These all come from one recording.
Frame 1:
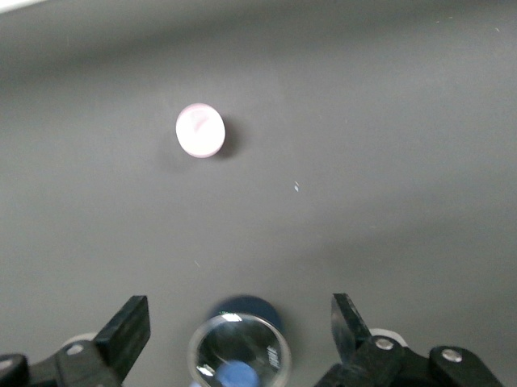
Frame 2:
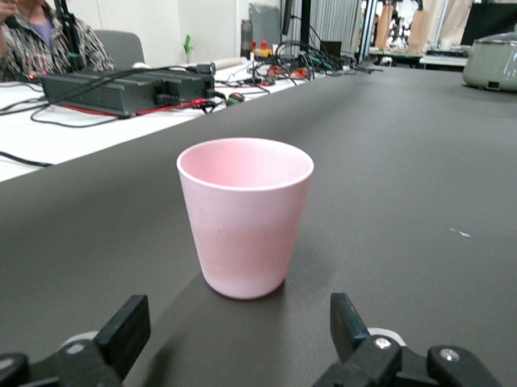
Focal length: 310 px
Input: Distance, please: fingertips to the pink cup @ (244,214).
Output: 5.6 centimetres
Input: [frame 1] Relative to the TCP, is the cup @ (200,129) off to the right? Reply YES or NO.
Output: NO
